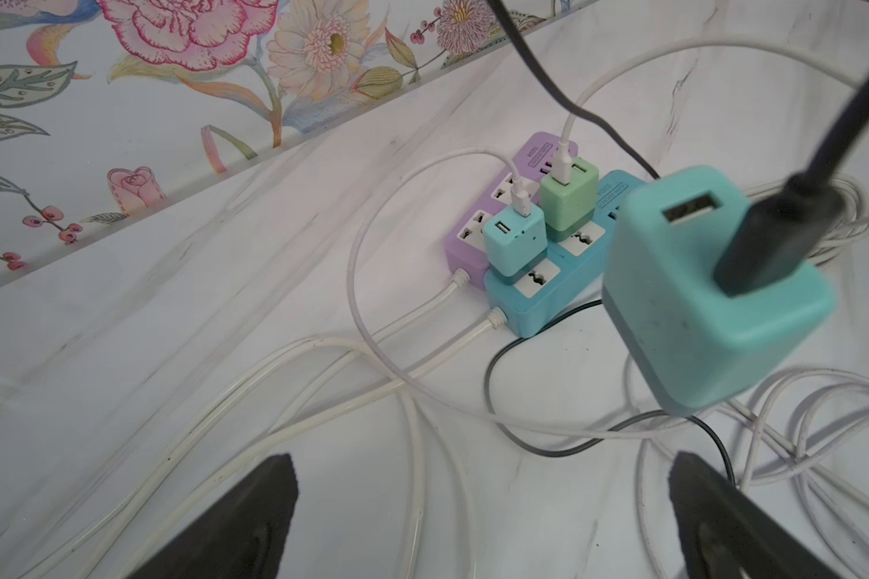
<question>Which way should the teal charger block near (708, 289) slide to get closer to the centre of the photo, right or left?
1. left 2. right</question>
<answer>1</answer>
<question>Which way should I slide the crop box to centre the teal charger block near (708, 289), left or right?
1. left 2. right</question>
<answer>2</answer>
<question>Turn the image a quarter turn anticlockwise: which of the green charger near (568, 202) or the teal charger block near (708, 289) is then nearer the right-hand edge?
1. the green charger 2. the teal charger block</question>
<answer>2</answer>
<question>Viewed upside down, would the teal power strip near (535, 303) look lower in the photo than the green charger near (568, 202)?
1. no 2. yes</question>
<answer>1</answer>
